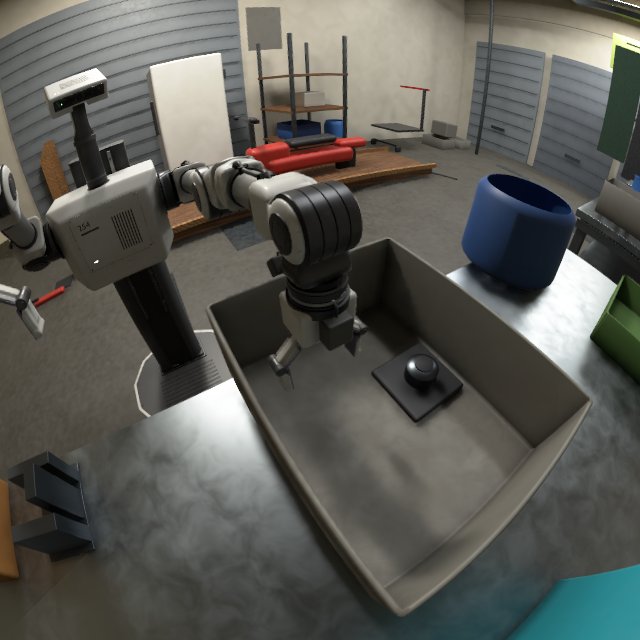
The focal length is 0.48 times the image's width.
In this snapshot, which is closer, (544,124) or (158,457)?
(158,457)

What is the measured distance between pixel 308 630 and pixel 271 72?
18.113ft

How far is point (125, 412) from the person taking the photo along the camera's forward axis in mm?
1420

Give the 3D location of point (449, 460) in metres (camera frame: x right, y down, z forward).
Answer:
(0.212, 0.230, 0.440)

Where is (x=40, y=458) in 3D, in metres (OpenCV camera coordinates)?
(-0.470, 0.233, 0.331)

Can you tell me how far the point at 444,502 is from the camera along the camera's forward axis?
0.391 m

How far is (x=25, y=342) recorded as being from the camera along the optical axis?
5.863 ft

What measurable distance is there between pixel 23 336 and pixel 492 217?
130.08 inches

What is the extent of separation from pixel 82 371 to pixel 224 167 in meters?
1.978

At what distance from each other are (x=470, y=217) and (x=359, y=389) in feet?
2.091

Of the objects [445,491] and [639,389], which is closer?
[445,491]

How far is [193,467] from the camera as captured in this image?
1.474ft

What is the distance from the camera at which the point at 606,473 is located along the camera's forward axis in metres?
0.367

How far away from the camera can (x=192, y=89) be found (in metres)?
2.651

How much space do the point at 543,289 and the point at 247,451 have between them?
89.4 cm

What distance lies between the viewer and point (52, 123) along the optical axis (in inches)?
94.69

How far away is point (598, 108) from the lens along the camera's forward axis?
3.054 meters

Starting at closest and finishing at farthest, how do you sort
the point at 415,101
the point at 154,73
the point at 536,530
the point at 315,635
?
1. the point at 315,635
2. the point at 536,530
3. the point at 154,73
4. the point at 415,101

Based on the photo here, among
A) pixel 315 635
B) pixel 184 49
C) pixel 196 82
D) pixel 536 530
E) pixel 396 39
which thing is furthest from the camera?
pixel 396 39

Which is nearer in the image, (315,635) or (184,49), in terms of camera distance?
(315,635)

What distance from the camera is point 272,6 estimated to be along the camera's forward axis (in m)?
2.894

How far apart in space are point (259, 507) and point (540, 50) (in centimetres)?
789.7

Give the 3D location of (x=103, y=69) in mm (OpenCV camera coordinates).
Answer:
(-2840, -3286, 2379)
